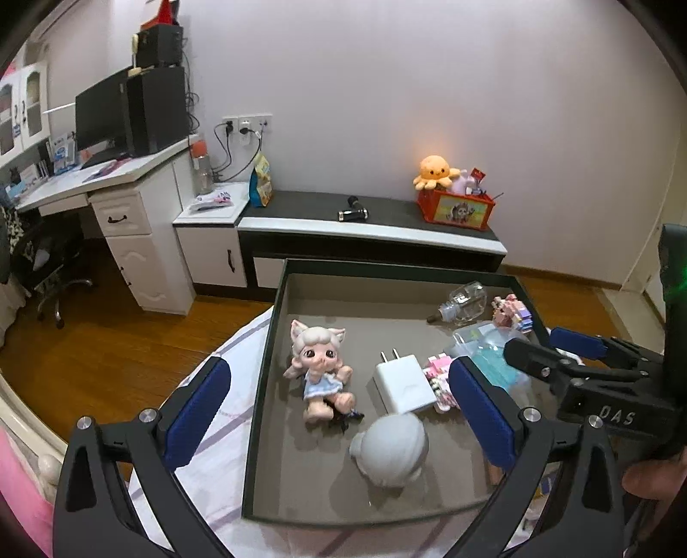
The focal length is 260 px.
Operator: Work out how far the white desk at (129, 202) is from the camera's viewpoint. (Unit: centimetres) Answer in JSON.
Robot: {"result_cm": 70.7}
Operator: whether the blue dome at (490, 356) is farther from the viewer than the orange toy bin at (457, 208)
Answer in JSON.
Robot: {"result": false}
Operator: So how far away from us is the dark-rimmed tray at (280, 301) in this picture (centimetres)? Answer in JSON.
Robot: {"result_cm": 23.6}
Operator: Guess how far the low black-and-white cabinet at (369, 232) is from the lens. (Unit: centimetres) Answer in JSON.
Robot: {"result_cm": 102.3}
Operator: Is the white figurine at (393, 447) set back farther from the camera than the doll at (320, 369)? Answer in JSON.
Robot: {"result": false}
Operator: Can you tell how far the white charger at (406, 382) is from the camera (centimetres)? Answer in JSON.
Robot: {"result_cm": 21.1}
